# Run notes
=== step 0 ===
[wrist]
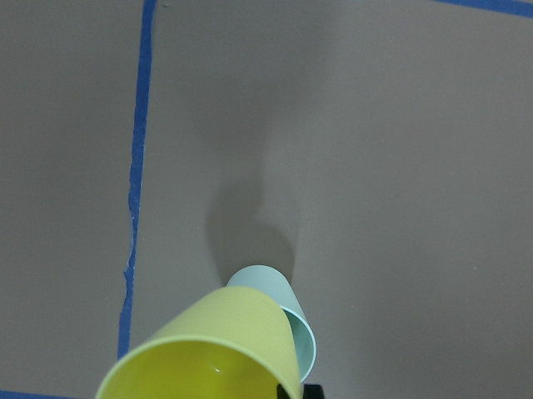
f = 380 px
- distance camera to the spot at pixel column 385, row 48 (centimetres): 29.8
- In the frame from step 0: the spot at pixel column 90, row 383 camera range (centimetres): 36.1
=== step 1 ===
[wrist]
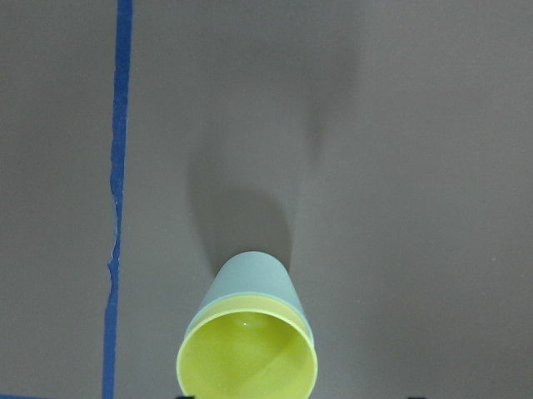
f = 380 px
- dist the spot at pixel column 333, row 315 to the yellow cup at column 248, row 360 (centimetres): 9.3
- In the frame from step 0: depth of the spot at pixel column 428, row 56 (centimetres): 30.1
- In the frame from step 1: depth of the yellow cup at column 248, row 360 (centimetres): 25.9
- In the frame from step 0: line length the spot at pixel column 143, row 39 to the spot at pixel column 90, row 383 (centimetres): 31.3
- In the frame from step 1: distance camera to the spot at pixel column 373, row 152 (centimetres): 28.1
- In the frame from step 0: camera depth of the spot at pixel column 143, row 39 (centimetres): 29.0
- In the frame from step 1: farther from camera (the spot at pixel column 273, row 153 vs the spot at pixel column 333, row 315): spot at pixel column 333, row 315
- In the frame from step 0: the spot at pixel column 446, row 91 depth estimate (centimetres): 30.8
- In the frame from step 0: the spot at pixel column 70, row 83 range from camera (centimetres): 29.6
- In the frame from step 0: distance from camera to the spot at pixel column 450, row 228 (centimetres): 33.6
